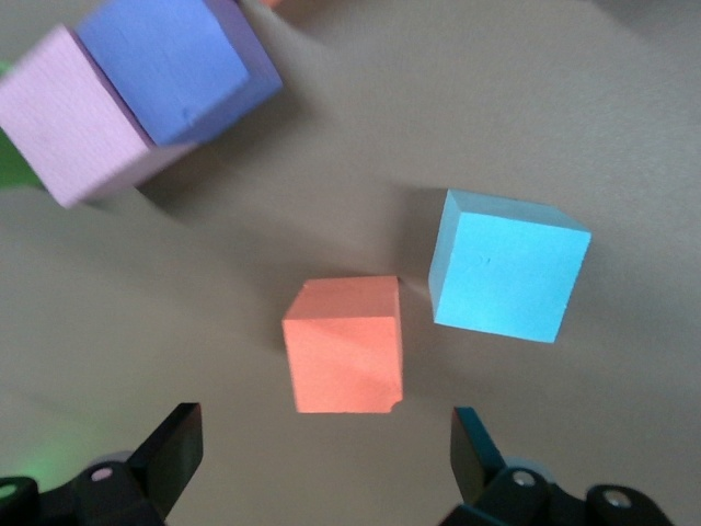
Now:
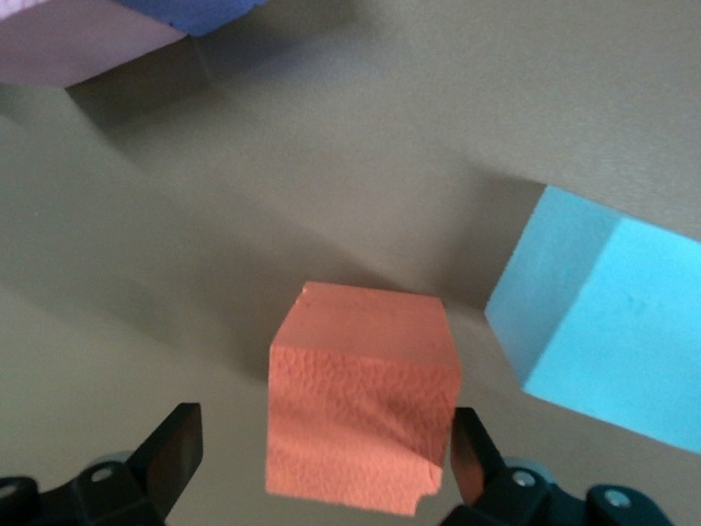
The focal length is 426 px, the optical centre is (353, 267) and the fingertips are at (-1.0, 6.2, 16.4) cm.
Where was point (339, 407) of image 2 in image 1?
[331, 351]
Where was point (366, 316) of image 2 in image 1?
[343, 295]
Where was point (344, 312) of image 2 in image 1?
[329, 295]
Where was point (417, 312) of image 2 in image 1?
[377, 287]
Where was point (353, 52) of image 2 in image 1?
[305, 130]
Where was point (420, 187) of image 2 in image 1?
[367, 206]
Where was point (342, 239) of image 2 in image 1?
[324, 248]
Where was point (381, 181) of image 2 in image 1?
[341, 206]
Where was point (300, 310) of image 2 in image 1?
[302, 298]
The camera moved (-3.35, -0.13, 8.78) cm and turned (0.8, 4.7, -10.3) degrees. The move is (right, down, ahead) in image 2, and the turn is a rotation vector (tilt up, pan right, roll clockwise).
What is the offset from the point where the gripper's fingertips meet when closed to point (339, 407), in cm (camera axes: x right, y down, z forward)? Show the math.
Match in image 1: (331, 351)
Lens distortion: small
Without the rotation = (331, 351) rotated by (-0.8, -4.7, 10.3) degrees = (280, 349)
Parallax in x = 280 - 339 = -59 px
Pixels from centre = 280 - 353 = -73 px
Depth = (focal length × move right - pixels from centre × move ahead) / parallax = (426 × (-3.35) - (-73) × 8.78) / (-59) = (-1427.1 - (-640.94)) / (-59) = -786.16 / (-59) = 13.3 cm
Right of the camera = (x - centre x) × depth / focal length = (339 - 353) × 13.3 / 426 = -0.4 cm
Down from the camera = (y - centre y) × depth / focal length = (407 - 267) × 13.3 / 426 = 4.4 cm
From the fingertips = (right, down, depth) - fingertips = (-0.4, 4.4, 13.3) - (-1.0, 6.2, 16.4) = (0.6, -1.8, -3.1) cm
If I closed now, would that point be between the fingertips? no
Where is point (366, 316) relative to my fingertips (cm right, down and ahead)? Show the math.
Match in image 1: (343, 295)
Lens distortion: small
Without the rotation = (343, 295) rotated by (-0.8, -4.7, 10.3) degrees = (303, 296)
Parallax in x = 303 - 366 = -63 px
Pixels from centre = 303 - 353 = -50 px
Depth = (focal length × move right - pixels from centre × move ahead) / parallax = (426 × (-3.35) - (-50) × 8.78) / (-63) = (-1427.1 - (-439)) / (-63) = -988.1 / (-63) = 15.7 cm
Right of the camera = (x - centre x) × depth / focal length = (366 - 353) × 15.7 / 426 = 0.5 cm
Down from the camera = (y - centre y) × depth / focal length = (316 - 267) × 15.7 / 426 = 1.8 cm
From the fingertips = (right, down, depth) - fingertips = (0.5, 1.8, 15.7) - (-1.0, 6.2, 16.4) = (1.5, -4.4, -0.7) cm
If I closed now, would that point be between the fingertips? no
